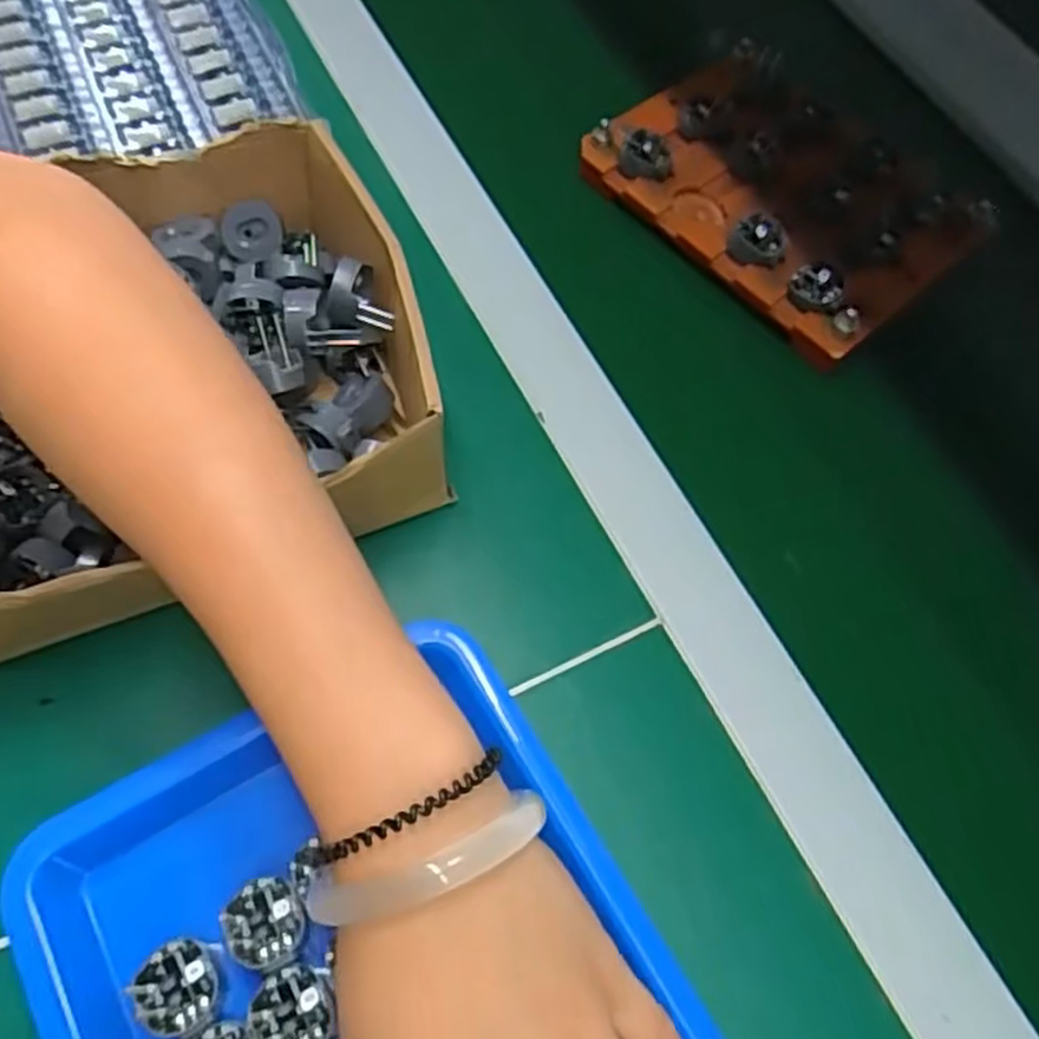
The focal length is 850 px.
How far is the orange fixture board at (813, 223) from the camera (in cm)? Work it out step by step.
Edge pixels: (659, 92), (915, 300)
Physical size ≈ 18.1 cm
Apparent size = √((915 - 659)² + (300 - 92)²) = 330 px
Distance = focal length × physical size / apparent size = 850 × 18.1 / 330 = 46.6 cm
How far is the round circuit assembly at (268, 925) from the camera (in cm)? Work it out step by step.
Edge pixels: (263, 877), (263, 973)
Physical size ≈ 3.2 cm
Apparent size = 973 - 877 = 96 px
Distance = focal length × physical size / apparent size = 850 × 3.2 / 96 = 28.3 cm
